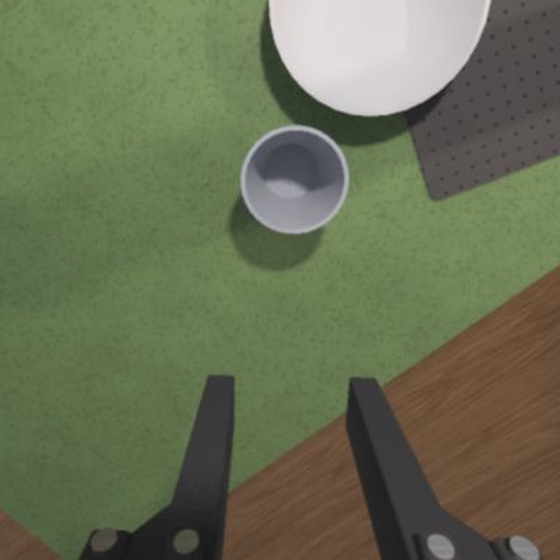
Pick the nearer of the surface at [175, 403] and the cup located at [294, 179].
The cup located at [294, 179]
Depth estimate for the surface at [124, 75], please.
0.33 m
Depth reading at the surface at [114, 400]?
0.45 m
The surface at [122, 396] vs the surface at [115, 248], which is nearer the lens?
The surface at [115, 248]
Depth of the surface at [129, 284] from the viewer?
0.40 m
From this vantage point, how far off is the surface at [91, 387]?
0.44 m
